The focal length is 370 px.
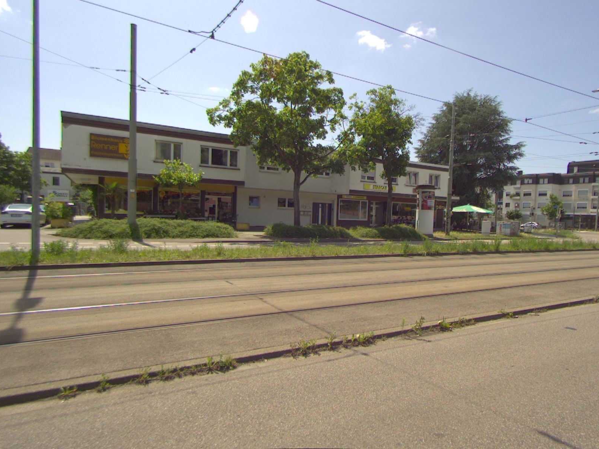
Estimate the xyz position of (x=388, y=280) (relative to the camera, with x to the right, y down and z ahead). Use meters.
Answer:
(2.09, 1.27, 8.62)

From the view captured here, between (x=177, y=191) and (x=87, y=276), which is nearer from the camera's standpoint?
(x=87, y=276)

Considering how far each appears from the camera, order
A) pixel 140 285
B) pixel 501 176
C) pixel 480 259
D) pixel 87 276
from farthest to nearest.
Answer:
pixel 501 176 > pixel 480 259 > pixel 87 276 > pixel 140 285

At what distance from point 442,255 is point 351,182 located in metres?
20.5

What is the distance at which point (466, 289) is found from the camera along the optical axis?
7.95 metres

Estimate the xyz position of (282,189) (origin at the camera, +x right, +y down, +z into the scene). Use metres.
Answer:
(-1.55, -2.99, 33.04)

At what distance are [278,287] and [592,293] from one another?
22.3 ft

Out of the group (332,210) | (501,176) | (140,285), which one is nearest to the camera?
(140,285)

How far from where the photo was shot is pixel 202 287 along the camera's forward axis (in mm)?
7088

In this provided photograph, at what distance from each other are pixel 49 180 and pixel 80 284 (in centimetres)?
7436

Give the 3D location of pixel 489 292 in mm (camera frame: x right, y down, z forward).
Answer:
(3979, 1362, 7554)

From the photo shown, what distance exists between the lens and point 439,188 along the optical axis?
39930 mm

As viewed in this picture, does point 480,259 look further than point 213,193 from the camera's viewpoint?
No

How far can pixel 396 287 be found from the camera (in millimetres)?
7707

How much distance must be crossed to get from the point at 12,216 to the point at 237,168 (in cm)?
1434

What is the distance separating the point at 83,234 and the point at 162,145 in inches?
414

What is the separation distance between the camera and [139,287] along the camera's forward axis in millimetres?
6949

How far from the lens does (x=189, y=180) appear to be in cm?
2422

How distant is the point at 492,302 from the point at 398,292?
1.70 meters

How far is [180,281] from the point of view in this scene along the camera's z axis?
302 inches

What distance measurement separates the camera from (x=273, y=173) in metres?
30.4

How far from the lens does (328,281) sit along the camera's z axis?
8228mm

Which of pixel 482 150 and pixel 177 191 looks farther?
pixel 482 150
